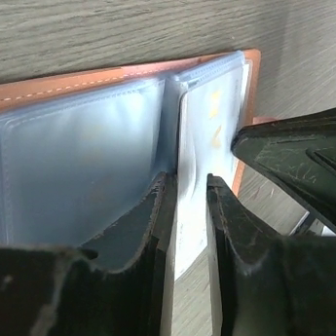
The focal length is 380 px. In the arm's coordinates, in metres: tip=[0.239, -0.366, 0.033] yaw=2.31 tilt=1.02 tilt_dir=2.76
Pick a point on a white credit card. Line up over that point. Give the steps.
White credit card: at (191, 230)
Going straight down, the gripper lands at: (155, 167)
Offset right in the picture ~ 0.013 m
Offset up in the picture ~ -0.040 m
Picture right, in the arm's axes = (cos(yaw), sin(yaw)) = (cos(2.31), sin(2.31)) = (-0.674, 0.739)
Picture up, in the arm's axes = (-sin(yaw), cos(yaw)) = (-0.739, -0.674)
Move = offset right * picture right + offset up * picture up = 0.013 * (-0.674, 0.739) + (-0.040) * (-0.739, -0.674) = (0.021, 0.037) m
Target = tip + move = (0.239, -0.366) + (0.021, 0.037) = (0.260, -0.329) m
Distance to move = sqrt(0.021**2 + 0.037**2) = 0.043 m
Lined up before the move (within 0.02 m)? 0.043 >= 0.02, so no
